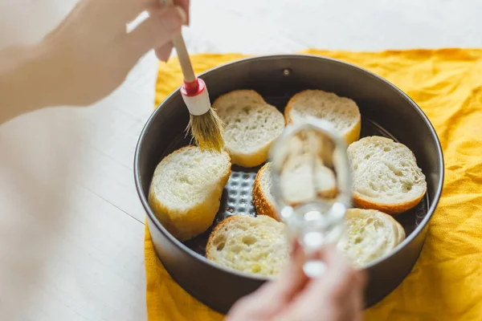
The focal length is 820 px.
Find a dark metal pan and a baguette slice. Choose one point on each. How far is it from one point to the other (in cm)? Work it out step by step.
Dark metal pan: at (238, 189), depth ≈ 66.4 cm
Baguette slice: at (189, 190), depth ≈ 63.2 cm
Gap across the image ≈ 3.8 cm
Depth gap = 66.4 − 63.2 = 3.2 cm
Distance = √(gap across the image² + depth gap²) = √(3.8² + 3.2²) = 5.0 cm
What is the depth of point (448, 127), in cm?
70.5
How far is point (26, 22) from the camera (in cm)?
78.0
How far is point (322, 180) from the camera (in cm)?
52.4
